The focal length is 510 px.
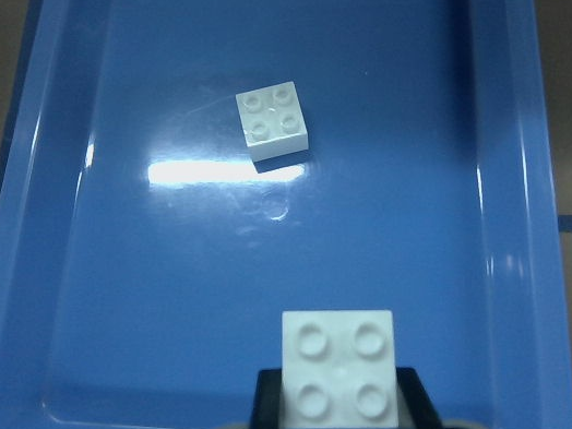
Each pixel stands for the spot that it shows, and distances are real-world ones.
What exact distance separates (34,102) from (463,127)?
8.93 inches

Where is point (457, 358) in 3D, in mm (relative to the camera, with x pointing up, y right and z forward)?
(-69, 82, 240)

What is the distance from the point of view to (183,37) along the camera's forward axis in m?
0.305

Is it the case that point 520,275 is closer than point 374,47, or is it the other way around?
point 520,275

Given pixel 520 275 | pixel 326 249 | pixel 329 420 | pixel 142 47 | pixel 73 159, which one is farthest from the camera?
pixel 142 47

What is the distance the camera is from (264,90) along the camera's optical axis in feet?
0.879

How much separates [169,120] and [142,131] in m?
0.016

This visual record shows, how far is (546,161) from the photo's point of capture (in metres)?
0.234

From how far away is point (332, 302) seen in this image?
0.829 feet

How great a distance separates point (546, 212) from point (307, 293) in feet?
0.388

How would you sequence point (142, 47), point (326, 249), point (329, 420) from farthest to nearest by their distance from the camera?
point (142, 47)
point (326, 249)
point (329, 420)

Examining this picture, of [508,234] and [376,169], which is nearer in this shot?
[508,234]

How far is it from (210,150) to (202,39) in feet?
0.236

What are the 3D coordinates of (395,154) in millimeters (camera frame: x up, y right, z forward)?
(32, 59, 273)

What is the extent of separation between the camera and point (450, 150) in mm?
271

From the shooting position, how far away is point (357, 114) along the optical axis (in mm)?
282

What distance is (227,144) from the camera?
282mm

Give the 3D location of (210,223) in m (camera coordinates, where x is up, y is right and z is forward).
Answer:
(-0.005, -0.040, 0.270)

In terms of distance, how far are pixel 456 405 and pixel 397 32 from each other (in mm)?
205

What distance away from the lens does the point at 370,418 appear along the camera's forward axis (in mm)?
134

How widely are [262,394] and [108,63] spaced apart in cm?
23.6

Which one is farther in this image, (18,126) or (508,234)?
(18,126)

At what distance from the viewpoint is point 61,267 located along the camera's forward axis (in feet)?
0.879
